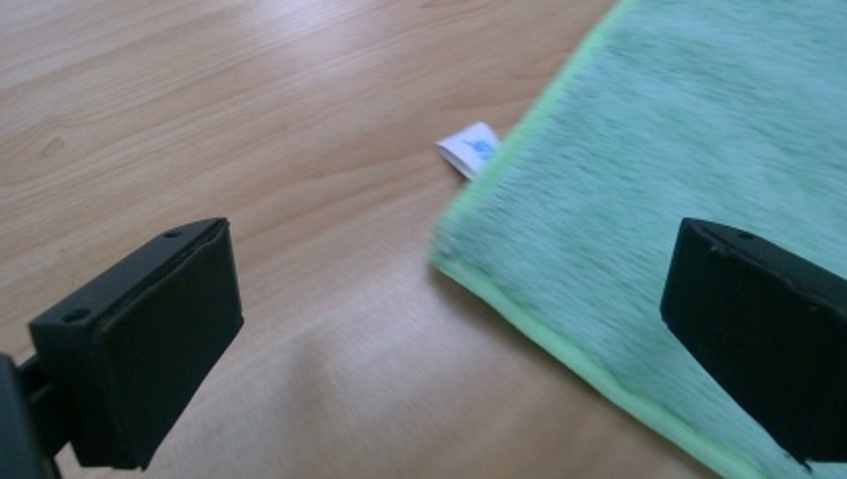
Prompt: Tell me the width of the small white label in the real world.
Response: approx. 0.014 meters

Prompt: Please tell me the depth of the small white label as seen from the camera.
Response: approx. 0.157 meters

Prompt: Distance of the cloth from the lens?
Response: approx. 0.157 meters

